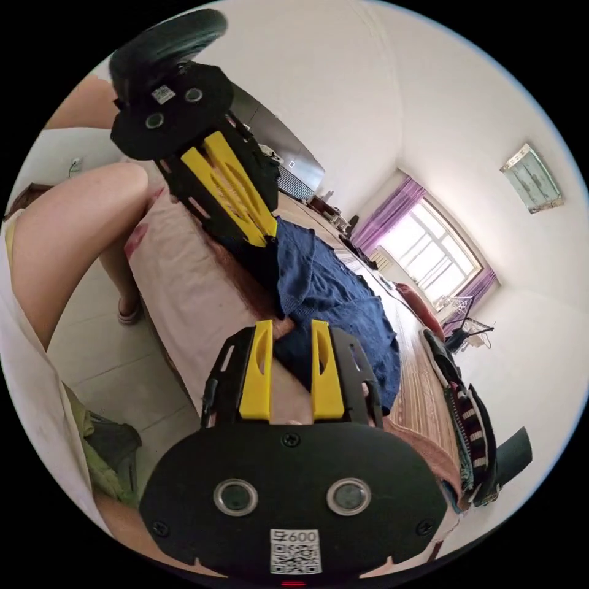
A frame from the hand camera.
closest between the surface at [231, 261] and the bed at [184, 289]: bed at [184, 289]
closest between the surface at [393, 167] and the surface at [307, 419]: surface at [307, 419]
closest between the surface at [407, 223] and the surface at [284, 185]: surface at [284, 185]
